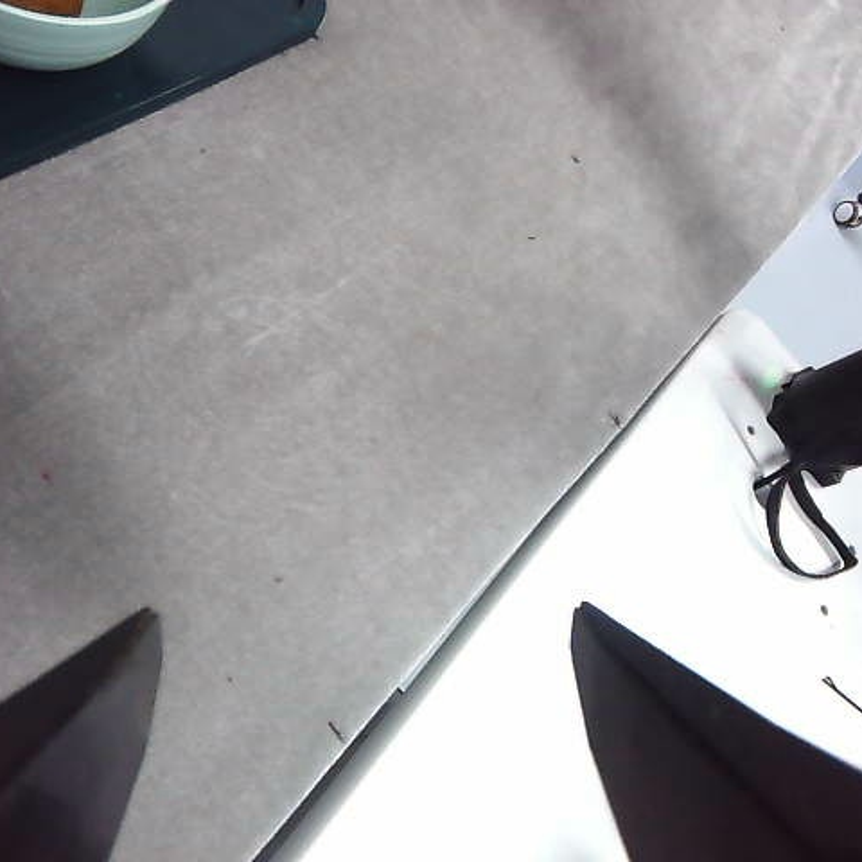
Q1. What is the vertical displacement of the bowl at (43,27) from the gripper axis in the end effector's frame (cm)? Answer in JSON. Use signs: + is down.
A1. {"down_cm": -10.2}

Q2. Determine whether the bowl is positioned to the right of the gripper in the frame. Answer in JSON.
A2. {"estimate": false}

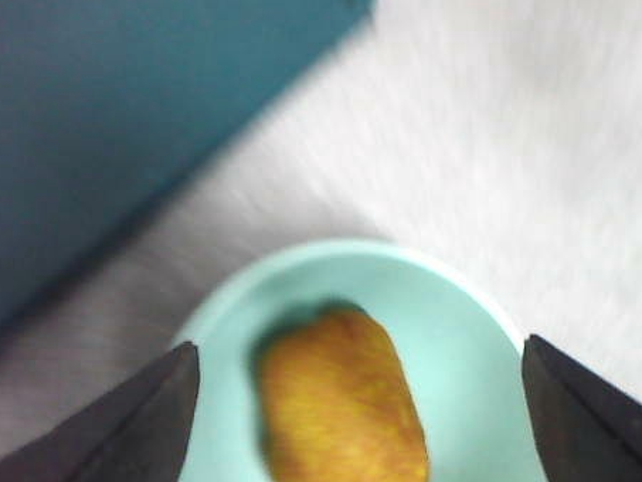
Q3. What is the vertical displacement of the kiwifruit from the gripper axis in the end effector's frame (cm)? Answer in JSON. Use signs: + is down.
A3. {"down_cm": 6.2}

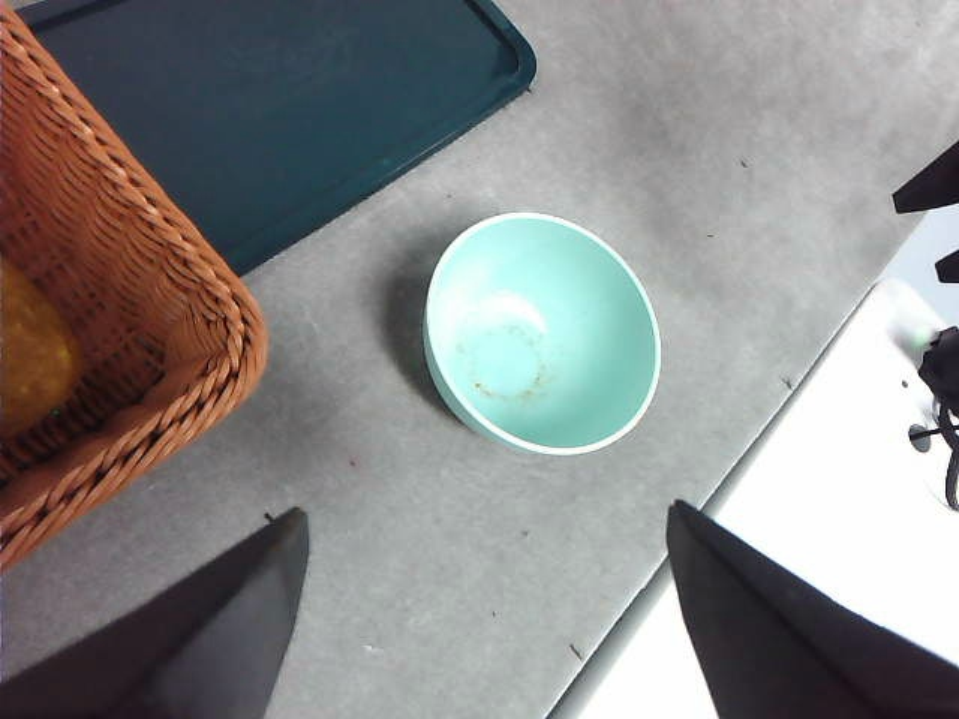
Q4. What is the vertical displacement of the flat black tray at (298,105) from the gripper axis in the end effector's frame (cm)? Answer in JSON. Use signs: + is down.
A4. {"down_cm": -7.1}

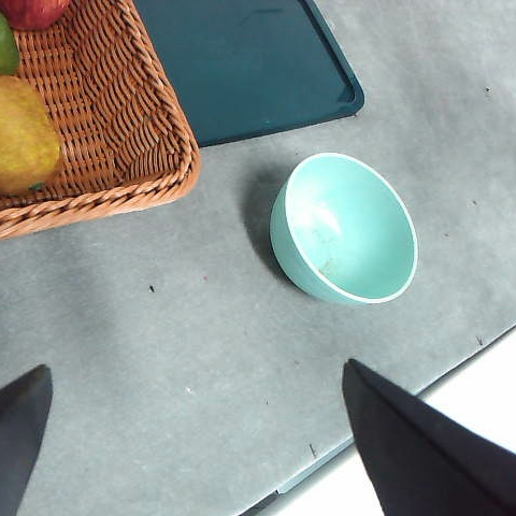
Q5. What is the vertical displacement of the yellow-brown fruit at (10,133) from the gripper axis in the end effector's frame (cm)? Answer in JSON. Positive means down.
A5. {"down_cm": -4.1}

